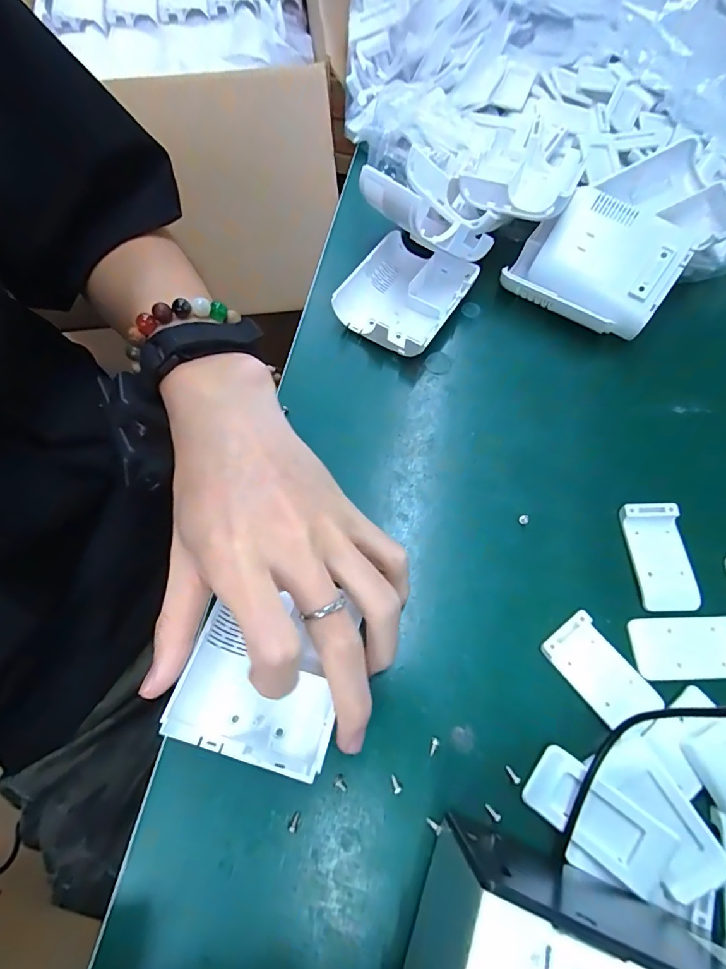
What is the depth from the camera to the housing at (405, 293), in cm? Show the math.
Edges: (440, 252), (373, 343)
Actual size parallel to the image plane ≈ 7.5 cm
Apparent size = √((440 - 373)² + (343 - 252)²) = 113 px
Focal length ≈ 450 px
Depth = focal length · actual size / apparent size = 450 · 7.5 / 113 = 29.9 cm
